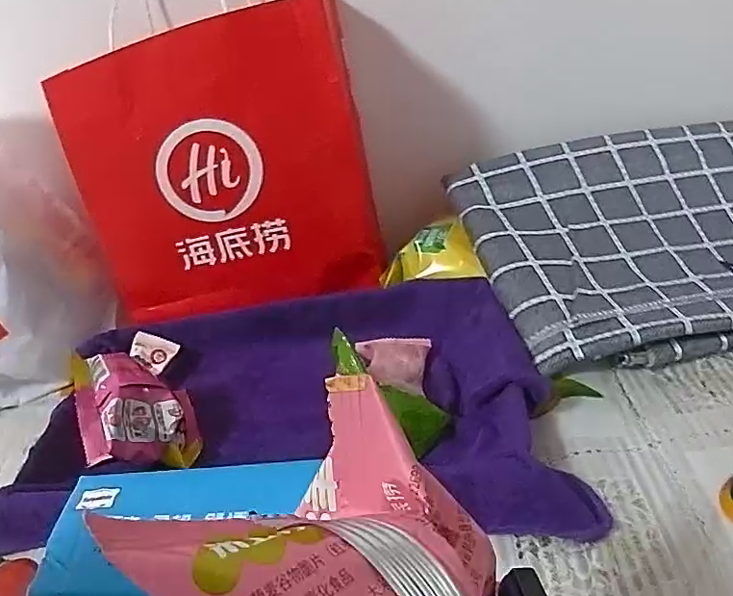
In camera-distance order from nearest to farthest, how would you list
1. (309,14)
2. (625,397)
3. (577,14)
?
(625,397) → (309,14) → (577,14)

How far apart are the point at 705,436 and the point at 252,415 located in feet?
0.993

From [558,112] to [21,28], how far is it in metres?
0.511

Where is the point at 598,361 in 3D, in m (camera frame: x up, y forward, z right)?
(-0.040, 0.390, 0.161)

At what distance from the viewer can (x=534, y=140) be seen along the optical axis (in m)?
0.534

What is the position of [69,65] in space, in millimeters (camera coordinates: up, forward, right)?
(234, 484, -275)

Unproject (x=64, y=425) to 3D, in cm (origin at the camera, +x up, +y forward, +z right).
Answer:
(-8.5, 39.6, -22.6)

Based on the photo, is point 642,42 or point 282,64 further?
point 642,42

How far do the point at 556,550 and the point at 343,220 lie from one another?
0.955ft

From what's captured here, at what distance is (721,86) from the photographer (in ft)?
1.627

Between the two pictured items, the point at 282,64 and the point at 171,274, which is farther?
the point at 171,274

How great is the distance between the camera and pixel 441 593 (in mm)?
80

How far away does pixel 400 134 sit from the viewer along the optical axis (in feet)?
1.757

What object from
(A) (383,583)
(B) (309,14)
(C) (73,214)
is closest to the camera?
(A) (383,583)

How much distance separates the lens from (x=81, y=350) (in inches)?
19.03

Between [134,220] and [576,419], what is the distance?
0.365 m

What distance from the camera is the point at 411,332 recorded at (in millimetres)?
454

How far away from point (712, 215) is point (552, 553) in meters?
0.354

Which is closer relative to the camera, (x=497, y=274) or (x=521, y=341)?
(x=521, y=341)

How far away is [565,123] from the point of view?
1.725 ft

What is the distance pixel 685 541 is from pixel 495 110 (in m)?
0.403

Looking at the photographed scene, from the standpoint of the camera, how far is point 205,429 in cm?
40.2

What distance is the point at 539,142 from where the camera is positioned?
534mm
